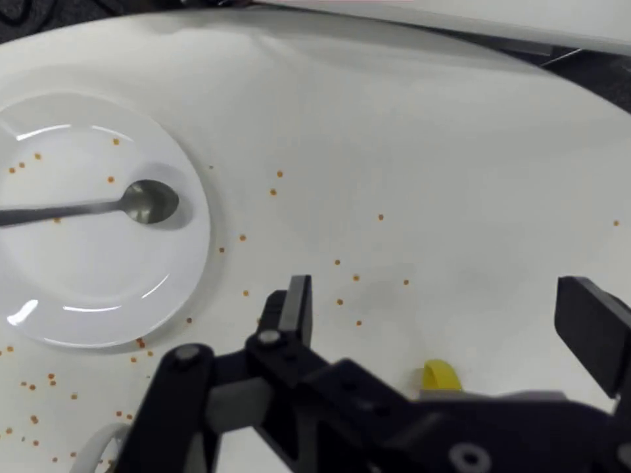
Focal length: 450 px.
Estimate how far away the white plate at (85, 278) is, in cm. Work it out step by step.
Actual span ≈ 18.8 cm
Opposite edges: (53, 343), (97, 98)
Span in pixels = √((97 − 53)² + (343 − 98)²) = 249 px
Depth = focal length × actual span / span in pixels = 450 × 18.8 / 249 = 34.0 cm
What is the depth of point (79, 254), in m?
0.34
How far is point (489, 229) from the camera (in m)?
0.36
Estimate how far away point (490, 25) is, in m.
0.32
